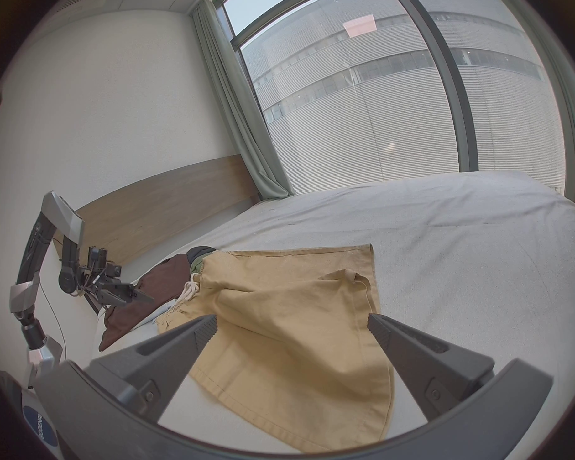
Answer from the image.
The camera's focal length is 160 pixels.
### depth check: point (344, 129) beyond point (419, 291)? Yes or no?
Yes

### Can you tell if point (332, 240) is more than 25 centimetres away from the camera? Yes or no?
Yes

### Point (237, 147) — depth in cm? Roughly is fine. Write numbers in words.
One hundred twenty-two centimetres

